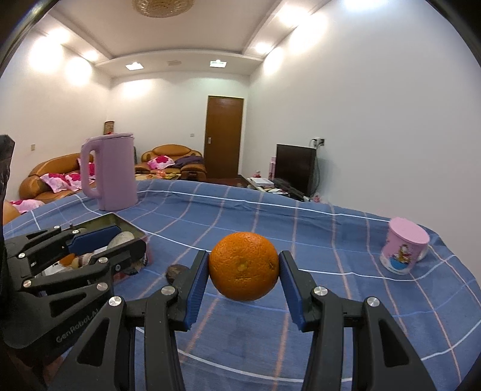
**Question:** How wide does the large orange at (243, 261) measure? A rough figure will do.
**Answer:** 0.04 m

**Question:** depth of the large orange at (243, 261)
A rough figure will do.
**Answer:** 0.10 m

